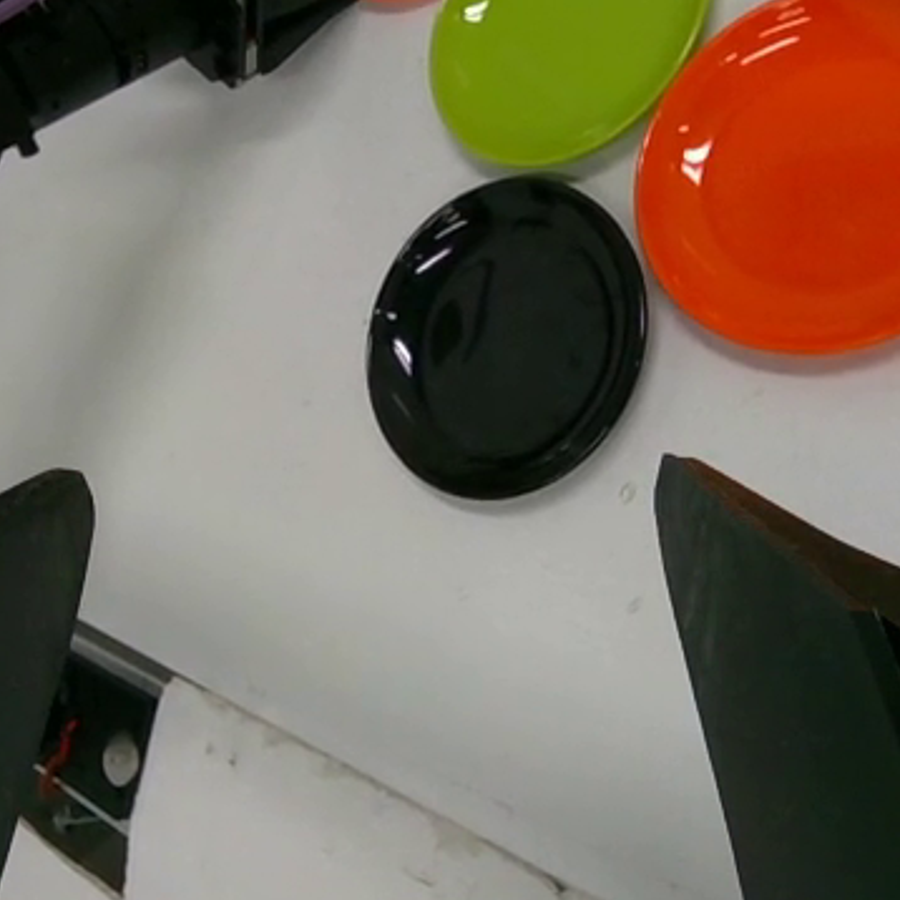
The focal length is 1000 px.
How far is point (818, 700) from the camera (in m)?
0.090
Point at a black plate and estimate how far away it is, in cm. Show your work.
Position in the image: (511, 310)
Edges: (506, 182), (506, 496)
Apparent size = 496 - 182 = 314 px
Actual size ≈ 14.9 cm
Distance from the camera = focal length · actual size / apparent size = 1000 · 14.9 / 314 = 47.5 cm
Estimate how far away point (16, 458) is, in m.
0.714
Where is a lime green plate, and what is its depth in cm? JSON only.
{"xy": [579, 3], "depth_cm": 47.7}
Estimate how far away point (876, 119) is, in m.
0.380
